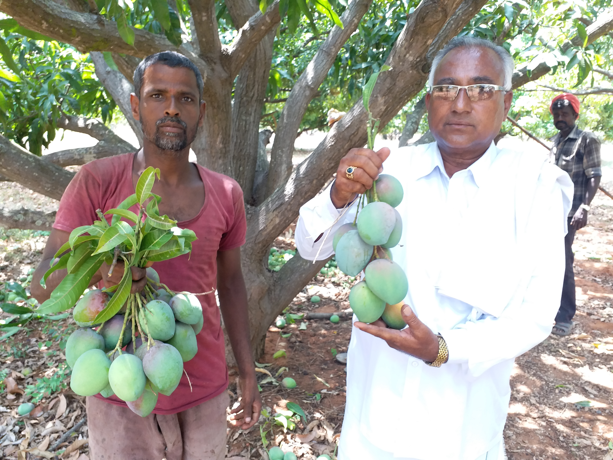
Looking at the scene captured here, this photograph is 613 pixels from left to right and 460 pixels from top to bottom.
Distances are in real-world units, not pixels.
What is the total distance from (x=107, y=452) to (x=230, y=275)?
2.51 ft

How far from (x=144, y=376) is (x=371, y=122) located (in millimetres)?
973

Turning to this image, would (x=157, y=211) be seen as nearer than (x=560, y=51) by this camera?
Yes

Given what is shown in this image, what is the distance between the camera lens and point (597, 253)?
23.2 feet

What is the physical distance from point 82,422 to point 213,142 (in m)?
1.93

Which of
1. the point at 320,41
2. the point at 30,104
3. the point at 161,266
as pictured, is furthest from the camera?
the point at 320,41

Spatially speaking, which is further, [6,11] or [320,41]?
[320,41]

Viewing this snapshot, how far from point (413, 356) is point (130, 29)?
1713 millimetres

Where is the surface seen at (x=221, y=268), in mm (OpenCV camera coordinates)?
(-355, 160, 1885)

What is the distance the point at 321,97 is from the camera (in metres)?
7.70

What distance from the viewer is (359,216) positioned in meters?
1.19

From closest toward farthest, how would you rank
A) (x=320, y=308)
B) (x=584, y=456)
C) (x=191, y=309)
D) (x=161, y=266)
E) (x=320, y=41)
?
(x=191, y=309)
(x=161, y=266)
(x=584, y=456)
(x=320, y=308)
(x=320, y=41)

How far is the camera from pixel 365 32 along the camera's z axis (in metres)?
3.71

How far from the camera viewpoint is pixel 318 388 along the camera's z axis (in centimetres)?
321

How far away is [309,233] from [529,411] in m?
2.56

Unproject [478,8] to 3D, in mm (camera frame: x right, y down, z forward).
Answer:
(894, -1148, 2334)

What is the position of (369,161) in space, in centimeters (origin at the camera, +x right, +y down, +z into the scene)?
(17, -19, 124)

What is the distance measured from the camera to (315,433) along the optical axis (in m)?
2.77

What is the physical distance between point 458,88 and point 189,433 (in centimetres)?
155

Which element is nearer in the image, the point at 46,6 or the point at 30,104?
the point at 46,6

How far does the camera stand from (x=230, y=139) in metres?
2.95

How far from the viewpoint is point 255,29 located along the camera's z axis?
2.43 metres

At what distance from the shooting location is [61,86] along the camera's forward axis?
10.7 feet
